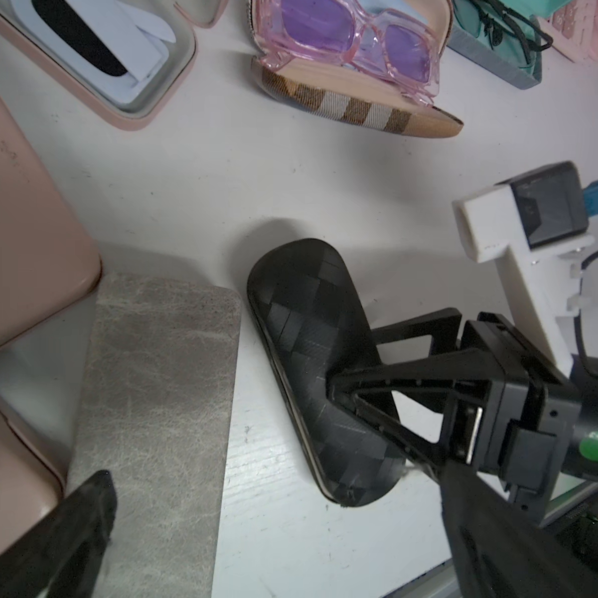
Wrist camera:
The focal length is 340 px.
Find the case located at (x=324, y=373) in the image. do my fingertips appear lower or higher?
lower
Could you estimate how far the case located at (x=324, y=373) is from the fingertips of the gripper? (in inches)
4.0 inches
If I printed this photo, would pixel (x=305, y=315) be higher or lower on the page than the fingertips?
higher
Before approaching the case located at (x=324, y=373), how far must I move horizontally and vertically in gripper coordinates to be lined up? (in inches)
0.9 inches right, then 1.5 inches down
